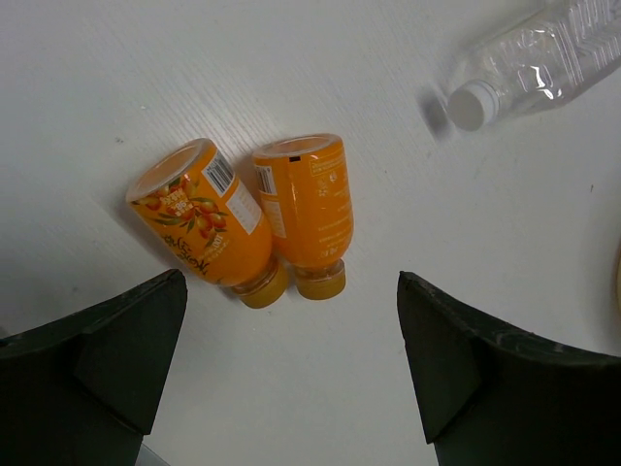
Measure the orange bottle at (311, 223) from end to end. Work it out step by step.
True size ≈ 12.0 cm
Opposite edges: (295, 137), (325, 298)
Apparent size = sqrt((325 - 295)^2 + (298 - 137)^2) = 164 px
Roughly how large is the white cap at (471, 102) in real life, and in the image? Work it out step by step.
True size ≈ 3.7 cm
Opposite edges: (461, 86), (484, 124)
Apparent size = sqrt((484 - 461)^2 + (124 - 86)^2) = 44 px
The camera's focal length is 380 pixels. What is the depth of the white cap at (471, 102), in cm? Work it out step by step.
Depth = focal length * true size / apparent size = 380 * 3.7 / 44 = 32.0 cm
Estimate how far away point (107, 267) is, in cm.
26.1
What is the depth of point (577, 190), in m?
0.454
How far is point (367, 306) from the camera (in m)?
0.347
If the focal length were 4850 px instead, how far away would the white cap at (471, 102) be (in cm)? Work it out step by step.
Depth = focal length * true size / apparent size = 4850 * 3.7 / 44 = 407.8 cm
